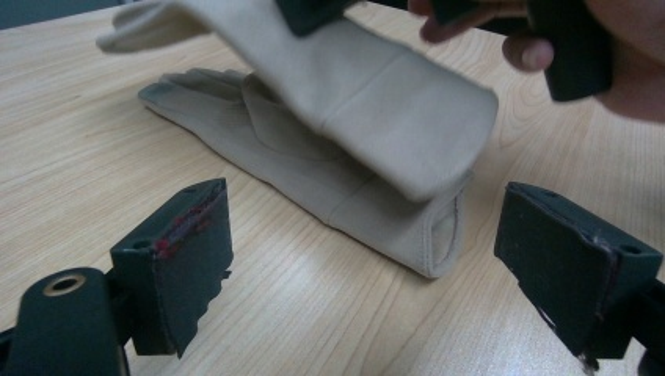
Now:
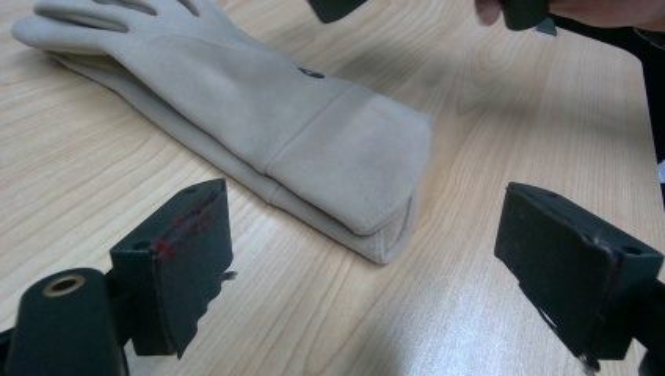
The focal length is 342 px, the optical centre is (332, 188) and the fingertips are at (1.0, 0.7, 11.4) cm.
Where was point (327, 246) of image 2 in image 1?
[380, 265]
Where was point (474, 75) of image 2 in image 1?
[516, 109]
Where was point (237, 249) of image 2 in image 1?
[297, 268]
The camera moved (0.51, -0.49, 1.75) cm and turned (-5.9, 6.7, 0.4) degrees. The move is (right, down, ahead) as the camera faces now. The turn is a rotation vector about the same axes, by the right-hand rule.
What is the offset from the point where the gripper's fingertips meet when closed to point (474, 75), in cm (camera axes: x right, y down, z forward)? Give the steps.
Match in image 1: (516, 109)
Lens distortion: small
Corrected for the turn = (516, 109) rotated by (5.9, -6.7, -0.4) degrees = (471, 75)
Parallax in x = 471 − 474 = -3 px, too small to triangulate
Depth by eye ≈ 26.7 cm
Right of the camera = (x − centre x) × depth ÷ focal length = (474 − 332) × 26.7 ÷ 342 = 11.1 cm
Down from the camera = (y − centre y) × depth ÷ focal length = (75 − 188) × 26.7 ÷ 342 = -8.8 cm
Offset = (right, down, depth) − fingertips = (11.1, -8.8, 26.7) − (1.0, 0.7, 11.4) = (10.1, -9.5, 15.3) cm
Would closing now pinch that exact spot? no
